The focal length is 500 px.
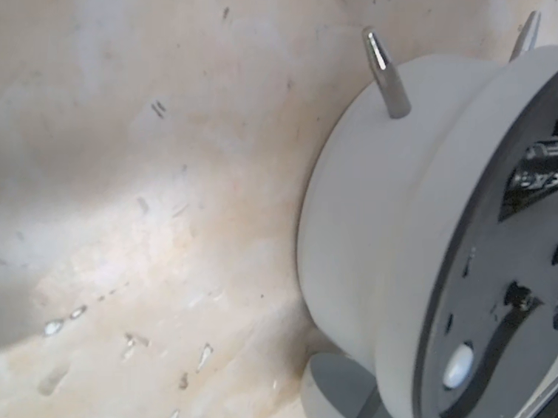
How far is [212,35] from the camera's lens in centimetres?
10.9

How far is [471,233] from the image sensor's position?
105 millimetres

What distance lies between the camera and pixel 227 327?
0.146 metres

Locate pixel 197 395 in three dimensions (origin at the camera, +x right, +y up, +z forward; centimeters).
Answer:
(-2.4, -5.2, 14.8)

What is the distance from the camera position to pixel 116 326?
120 mm

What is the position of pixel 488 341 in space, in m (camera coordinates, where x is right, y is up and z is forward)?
(0.055, -0.033, 0.136)

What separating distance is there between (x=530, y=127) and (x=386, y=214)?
3.5 centimetres

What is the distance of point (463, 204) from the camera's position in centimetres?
10.4

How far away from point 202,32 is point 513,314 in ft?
0.354

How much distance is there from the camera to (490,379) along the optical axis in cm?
13.9

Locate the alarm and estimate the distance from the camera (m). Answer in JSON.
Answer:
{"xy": [380, 229], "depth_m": 0.120}

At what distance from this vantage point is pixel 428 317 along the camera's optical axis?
0.355ft

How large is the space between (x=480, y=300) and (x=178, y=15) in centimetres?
9.3

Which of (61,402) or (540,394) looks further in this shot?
(540,394)

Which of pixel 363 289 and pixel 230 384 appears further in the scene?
pixel 230 384

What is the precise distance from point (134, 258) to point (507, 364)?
4.15 inches

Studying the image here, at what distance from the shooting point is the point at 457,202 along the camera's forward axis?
105mm
